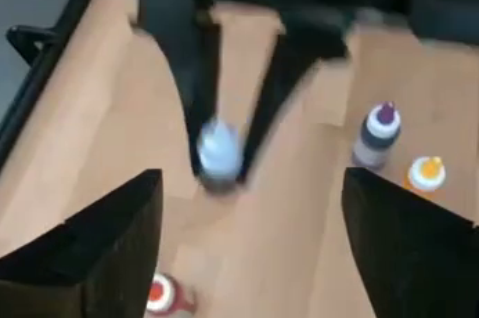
Prompt: Judging by the camera image, is 'the gripper is not to the left of the tiny bottle at 427,174' false or true?
A) true B) false
Response: B)

Prompt: To keep the tiny bottle at 427,174 in view, which half of the photo should you cover, the left or right?
A) right B) left
Response: B)

